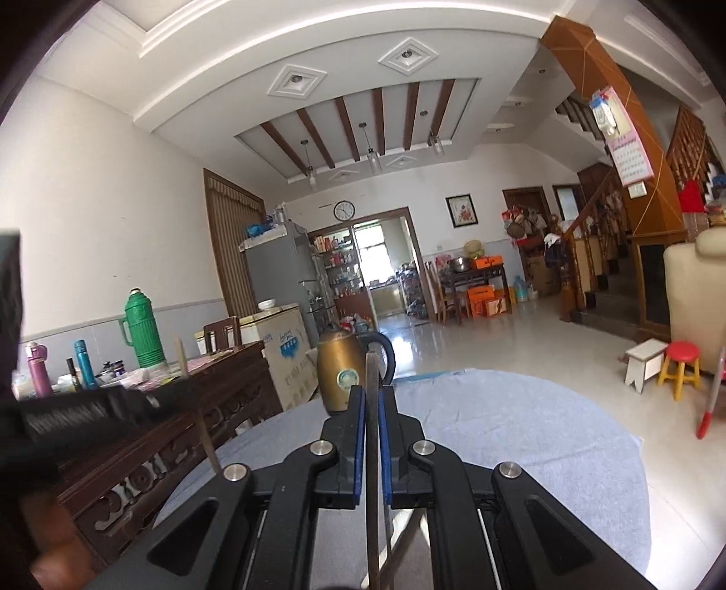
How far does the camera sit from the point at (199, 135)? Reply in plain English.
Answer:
The point at (199, 135) lies at roughly 1.879 meters from the camera.
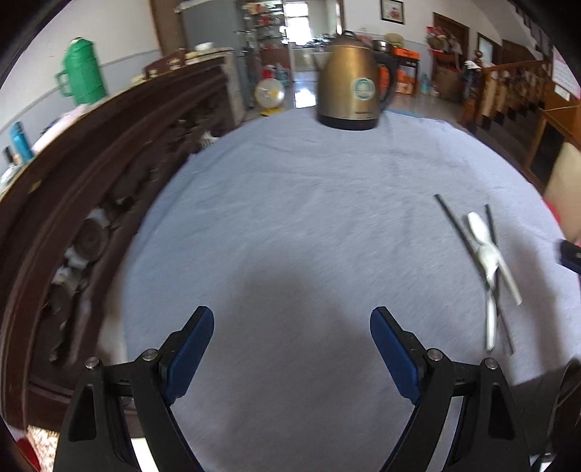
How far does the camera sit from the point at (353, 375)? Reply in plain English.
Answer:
The point at (353, 375) lies at roughly 0.171 meters from the camera.
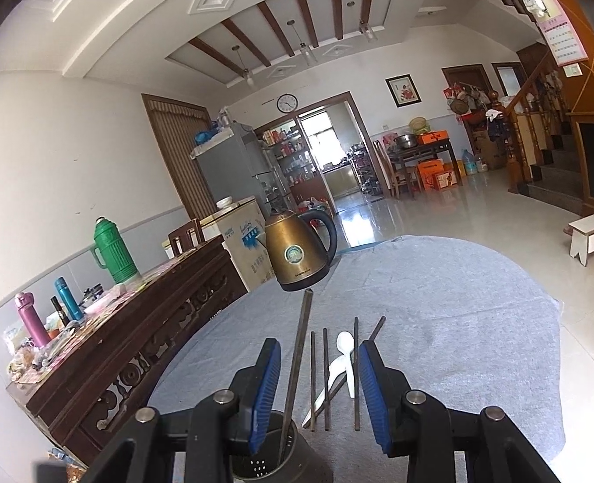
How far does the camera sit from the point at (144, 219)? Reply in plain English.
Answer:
The point at (144, 219) lies at roughly 2.050 meters from the camera.
